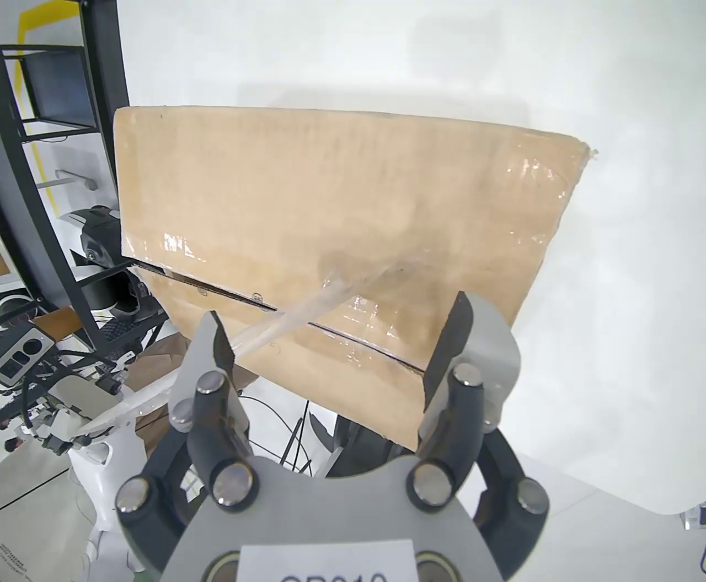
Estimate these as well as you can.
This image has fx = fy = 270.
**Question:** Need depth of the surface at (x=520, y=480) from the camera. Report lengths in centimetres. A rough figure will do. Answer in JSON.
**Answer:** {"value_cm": 7}

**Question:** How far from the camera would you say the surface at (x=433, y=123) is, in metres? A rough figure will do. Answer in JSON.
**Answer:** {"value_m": 0.12}

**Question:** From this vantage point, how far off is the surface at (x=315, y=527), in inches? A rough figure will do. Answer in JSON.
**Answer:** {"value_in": 2}

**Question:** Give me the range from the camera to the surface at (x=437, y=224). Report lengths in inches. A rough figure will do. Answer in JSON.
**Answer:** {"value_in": 5}

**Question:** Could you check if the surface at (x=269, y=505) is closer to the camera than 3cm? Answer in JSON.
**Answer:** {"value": false}

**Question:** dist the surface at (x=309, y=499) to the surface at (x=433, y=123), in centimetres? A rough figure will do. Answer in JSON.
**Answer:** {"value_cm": 14}

